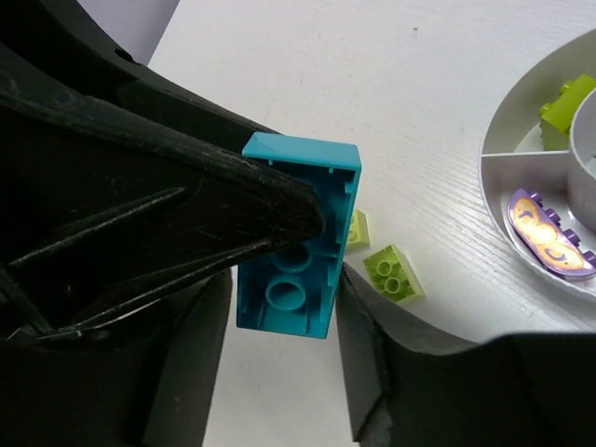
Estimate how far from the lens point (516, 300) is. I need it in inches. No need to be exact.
10in from the camera.

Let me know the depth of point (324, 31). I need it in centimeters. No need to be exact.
It's roughly 44cm from the lens.

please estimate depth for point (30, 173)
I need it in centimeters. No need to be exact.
9cm from the camera.

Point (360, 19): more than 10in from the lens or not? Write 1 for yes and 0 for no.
1

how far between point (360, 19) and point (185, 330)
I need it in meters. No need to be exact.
It comes to 0.43m.

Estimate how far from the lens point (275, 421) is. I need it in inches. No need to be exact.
Close to 14in.

